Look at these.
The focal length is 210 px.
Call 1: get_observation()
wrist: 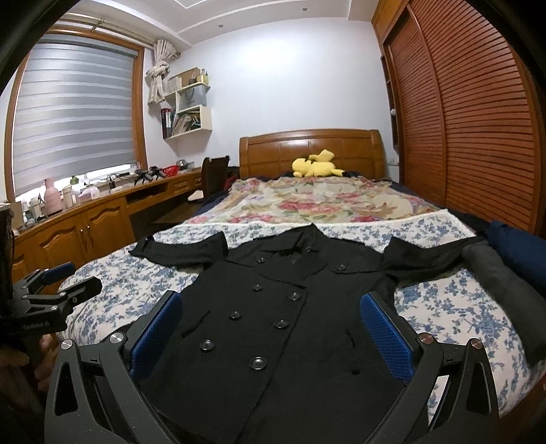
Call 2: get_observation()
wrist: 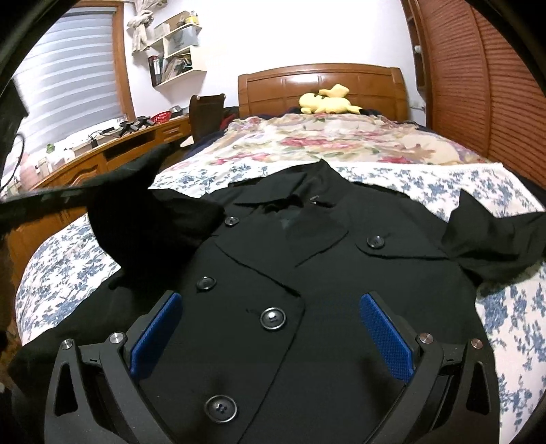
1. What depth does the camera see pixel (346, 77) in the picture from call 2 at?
about 1.31 m
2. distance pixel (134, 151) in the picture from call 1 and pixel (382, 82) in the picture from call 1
about 2.50 m
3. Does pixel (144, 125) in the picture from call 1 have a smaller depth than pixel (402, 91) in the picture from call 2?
no
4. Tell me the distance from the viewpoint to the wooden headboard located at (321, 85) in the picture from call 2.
about 1.40 m
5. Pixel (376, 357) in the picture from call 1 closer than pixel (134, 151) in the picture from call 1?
yes
